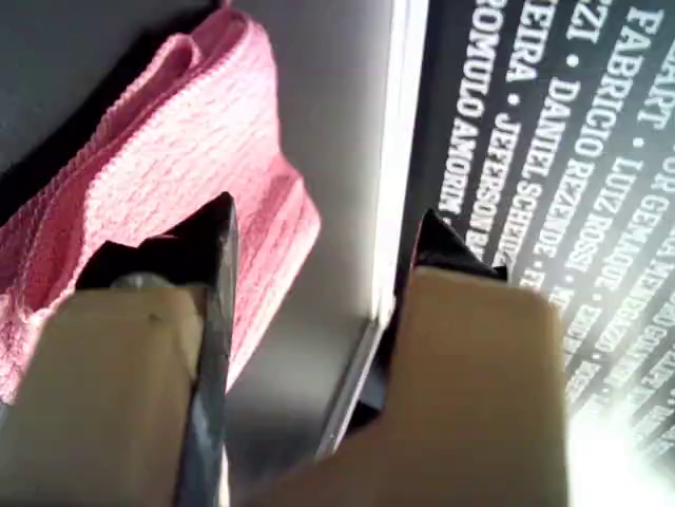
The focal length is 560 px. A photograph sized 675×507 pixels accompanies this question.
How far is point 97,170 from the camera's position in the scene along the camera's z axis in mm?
149
